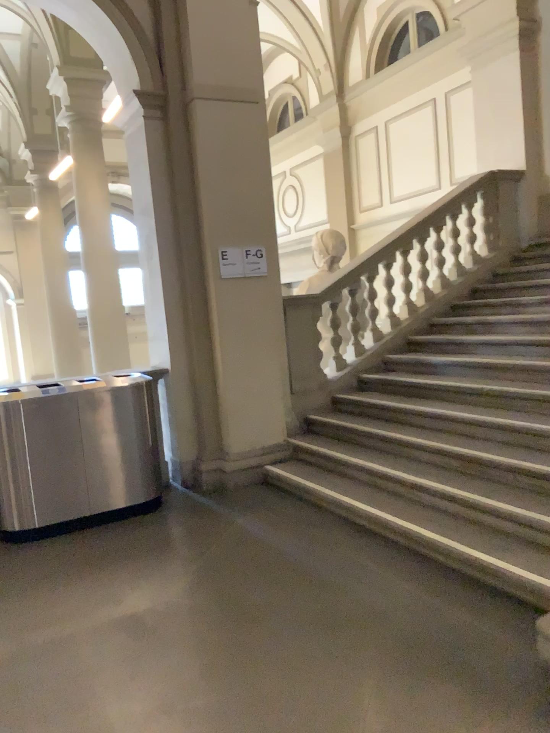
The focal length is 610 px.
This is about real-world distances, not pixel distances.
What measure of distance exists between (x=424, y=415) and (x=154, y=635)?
2657 millimetres

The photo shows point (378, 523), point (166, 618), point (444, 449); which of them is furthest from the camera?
point (444, 449)

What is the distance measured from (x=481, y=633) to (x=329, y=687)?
72cm

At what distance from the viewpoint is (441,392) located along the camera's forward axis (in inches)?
193

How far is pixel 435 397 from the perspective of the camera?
4852mm

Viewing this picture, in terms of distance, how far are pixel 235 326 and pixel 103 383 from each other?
1152 millimetres

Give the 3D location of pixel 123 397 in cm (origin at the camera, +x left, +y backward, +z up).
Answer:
(111, -445, -24)

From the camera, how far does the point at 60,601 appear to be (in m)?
3.23

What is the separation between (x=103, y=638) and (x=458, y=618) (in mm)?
1602

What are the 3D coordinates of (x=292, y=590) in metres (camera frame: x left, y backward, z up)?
(-0.08, -3.12, -1.14)

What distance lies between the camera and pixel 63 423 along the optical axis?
13.9ft

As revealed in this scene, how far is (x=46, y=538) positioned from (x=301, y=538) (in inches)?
69.0

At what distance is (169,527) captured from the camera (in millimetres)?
4230

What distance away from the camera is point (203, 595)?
3.14m

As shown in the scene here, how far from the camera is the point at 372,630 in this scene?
2674mm

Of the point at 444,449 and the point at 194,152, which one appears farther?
the point at 194,152

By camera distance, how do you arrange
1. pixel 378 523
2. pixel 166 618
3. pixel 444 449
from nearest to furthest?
pixel 166 618
pixel 378 523
pixel 444 449

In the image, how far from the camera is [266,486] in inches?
197

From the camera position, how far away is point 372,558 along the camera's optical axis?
3422 millimetres

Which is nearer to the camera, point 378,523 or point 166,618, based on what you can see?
point 166,618

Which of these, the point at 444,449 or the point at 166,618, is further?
the point at 444,449

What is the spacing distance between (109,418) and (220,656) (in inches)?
87.5

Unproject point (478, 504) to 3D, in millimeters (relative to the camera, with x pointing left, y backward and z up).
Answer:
(-1126, -3420, -777)
